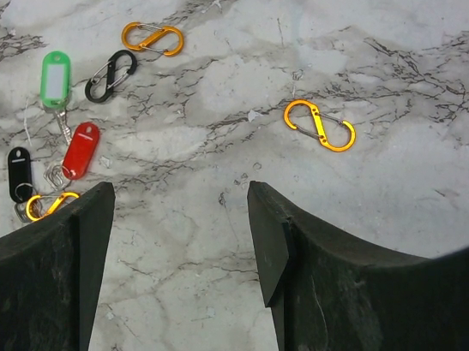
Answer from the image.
**Question:** Looking from the yellow clip at (321, 136) in the image, is the black clip at (111, 64) up or down?
**Answer:** up

**Question:** In the camera view, which horizontal direction from the red tag at (85, 140) is the gripper in?
**Answer:** right

**Question:** To get to the green key tag at (56, 63), what vertical direction in the photo does the yellow clip at (321, 136) need to move in?
**Answer:** up

